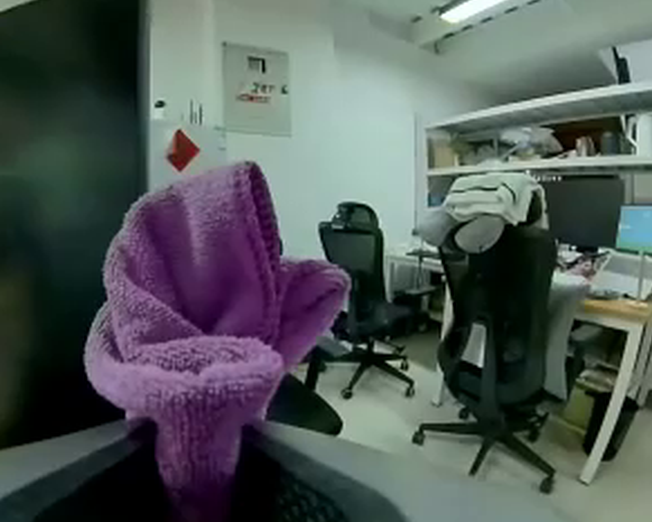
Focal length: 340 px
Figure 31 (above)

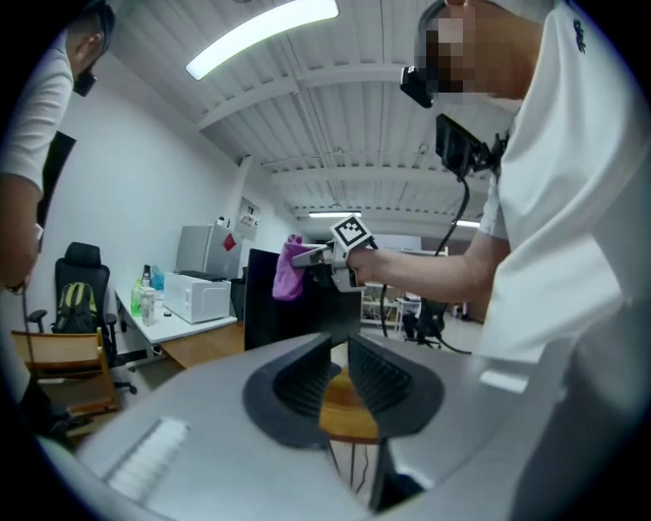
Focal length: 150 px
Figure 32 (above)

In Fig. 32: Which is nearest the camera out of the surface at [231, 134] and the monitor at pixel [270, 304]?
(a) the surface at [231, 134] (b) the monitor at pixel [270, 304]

b

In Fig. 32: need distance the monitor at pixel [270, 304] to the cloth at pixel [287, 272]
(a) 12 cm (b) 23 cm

a

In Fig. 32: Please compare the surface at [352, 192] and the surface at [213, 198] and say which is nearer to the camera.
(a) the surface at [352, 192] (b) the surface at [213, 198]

b

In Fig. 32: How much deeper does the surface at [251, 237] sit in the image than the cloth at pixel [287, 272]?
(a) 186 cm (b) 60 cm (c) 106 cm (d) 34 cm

a

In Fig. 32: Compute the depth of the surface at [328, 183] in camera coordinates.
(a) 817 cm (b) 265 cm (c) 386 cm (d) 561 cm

b

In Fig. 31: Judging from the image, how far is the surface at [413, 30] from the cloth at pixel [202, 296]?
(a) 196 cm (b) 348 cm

b

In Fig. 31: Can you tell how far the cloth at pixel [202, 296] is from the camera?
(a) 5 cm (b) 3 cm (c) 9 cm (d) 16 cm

c

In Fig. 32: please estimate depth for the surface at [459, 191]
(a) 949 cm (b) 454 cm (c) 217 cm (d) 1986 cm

c

